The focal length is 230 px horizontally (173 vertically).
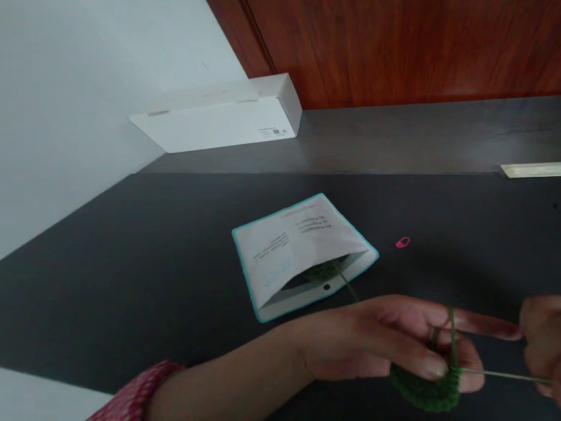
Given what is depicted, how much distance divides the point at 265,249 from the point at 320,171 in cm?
22.9

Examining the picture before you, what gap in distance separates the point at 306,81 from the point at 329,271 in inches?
27.46

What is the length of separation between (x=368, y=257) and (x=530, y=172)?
1.065ft

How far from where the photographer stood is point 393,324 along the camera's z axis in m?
0.150

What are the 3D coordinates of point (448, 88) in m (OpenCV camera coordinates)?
(0.437, -0.440, 0.481)

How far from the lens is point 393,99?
57.7 centimetres

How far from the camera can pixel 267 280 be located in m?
0.276

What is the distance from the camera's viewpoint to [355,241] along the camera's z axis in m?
0.257

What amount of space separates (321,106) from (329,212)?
582 mm

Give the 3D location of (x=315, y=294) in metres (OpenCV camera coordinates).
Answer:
(0.040, 0.124, 0.263)

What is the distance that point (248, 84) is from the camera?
2.002ft

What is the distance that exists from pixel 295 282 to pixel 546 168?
0.433 m

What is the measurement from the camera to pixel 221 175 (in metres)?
0.539

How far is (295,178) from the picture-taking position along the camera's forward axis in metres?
0.457

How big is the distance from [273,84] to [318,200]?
441 millimetres

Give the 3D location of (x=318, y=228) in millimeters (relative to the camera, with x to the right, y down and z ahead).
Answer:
(48, 31, 290)

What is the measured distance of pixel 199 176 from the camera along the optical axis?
555 mm

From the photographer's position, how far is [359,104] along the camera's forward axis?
0.631m
